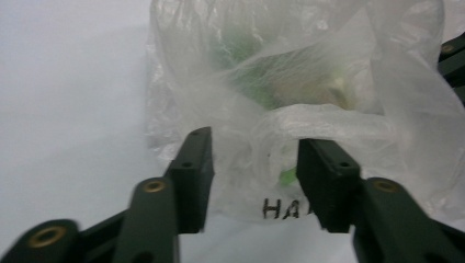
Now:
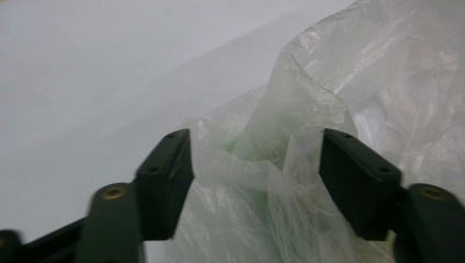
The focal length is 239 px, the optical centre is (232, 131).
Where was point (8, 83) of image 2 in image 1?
out of view
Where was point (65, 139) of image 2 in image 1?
[68, 11]
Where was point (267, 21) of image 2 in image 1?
out of view
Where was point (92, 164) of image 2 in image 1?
[89, 34]
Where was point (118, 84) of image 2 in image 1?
out of view
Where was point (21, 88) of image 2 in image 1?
out of view
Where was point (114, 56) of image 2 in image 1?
out of view
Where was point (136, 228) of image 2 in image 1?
on the gripper
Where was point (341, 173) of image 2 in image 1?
on the gripper
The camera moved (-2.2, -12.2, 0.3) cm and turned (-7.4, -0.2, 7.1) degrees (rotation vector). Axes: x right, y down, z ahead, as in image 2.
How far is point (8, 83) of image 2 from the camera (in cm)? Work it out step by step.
In image 1: out of view, so can't triangulate
Depth by eye ≈ 20.2 cm
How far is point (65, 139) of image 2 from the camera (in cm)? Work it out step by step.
In image 1: (68, 11)
Lens distortion: small
Corrected for the turn = (68, 11) rotated by (7.4, 0.2, -7.1) degrees = (41, -7)
Parallax in y = -7 - 139 = -146 px
Pixels from centre = -7 - 131 = -138 px
Depth = (focal length × move down - pixels from centre × move ahead) / parallax = (239 × (-12.2) - (-138) × 0.3) / (-146) = (-2915.8 - (-41.4)) / (-146) = -2874.4 / (-146) = 19.7 cm
